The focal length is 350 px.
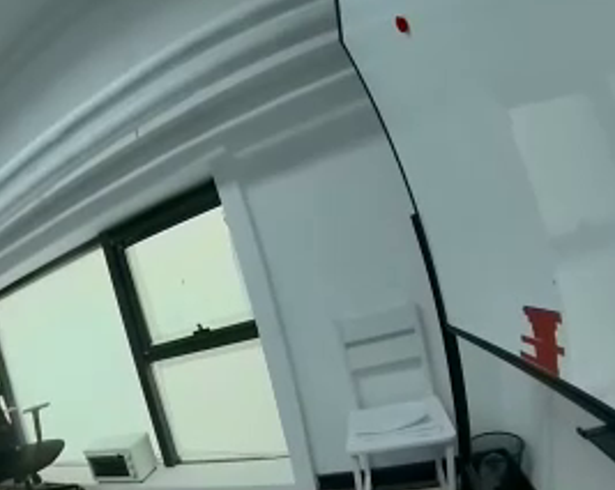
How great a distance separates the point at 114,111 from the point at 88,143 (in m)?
0.21

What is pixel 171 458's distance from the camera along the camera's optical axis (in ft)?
6.31

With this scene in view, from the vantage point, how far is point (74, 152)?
150.0 cm

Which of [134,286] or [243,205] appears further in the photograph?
[134,286]

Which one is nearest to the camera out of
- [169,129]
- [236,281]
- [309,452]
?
[309,452]

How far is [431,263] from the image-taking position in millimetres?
1046

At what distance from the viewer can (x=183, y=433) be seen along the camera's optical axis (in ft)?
6.47

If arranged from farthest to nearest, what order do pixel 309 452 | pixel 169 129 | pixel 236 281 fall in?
pixel 236 281
pixel 169 129
pixel 309 452

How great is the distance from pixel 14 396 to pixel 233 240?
2613 millimetres

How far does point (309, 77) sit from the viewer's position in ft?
5.82

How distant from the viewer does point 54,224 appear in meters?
1.89

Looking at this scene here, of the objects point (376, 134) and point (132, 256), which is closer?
point (376, 134)

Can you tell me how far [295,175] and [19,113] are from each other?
1899 mm

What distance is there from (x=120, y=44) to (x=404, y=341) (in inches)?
84.62

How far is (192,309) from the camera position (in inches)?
79.78

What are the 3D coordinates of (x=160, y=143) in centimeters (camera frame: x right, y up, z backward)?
(-76.5, 59.3, -183.8)

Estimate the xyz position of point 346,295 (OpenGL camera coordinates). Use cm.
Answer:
(18.2, -22.5, -166.0)

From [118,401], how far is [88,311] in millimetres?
708

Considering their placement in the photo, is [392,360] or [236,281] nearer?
[392,360]

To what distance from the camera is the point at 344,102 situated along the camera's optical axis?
1741 millimetres

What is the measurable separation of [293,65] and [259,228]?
2.618 ft

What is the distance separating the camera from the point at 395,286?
5.365 ft

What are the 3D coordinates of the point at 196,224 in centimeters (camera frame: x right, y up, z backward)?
(-64.5, 14.1, -206.6)
